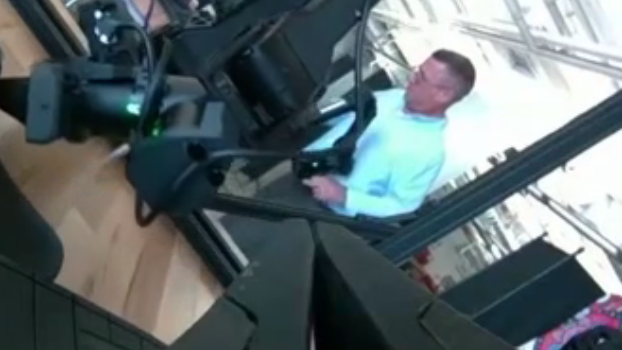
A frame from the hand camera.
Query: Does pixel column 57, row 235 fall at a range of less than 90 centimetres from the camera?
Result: Yes
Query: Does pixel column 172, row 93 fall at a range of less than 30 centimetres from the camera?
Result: No
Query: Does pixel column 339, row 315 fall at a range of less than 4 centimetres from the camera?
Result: No
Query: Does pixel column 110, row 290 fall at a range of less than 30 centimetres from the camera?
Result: No
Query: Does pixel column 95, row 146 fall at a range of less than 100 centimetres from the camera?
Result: Yes
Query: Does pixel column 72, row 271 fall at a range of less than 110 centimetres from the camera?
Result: Yes
